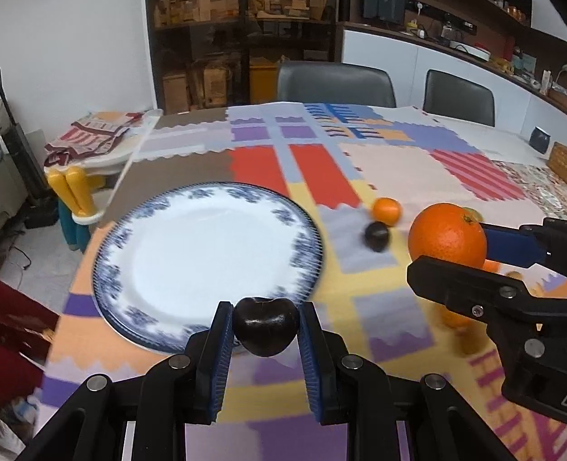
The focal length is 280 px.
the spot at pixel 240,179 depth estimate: 36.5 cm
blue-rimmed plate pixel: 300,244
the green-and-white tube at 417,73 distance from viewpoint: green-and-white tube not visible
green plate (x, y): no green plate in view
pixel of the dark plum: 266,326
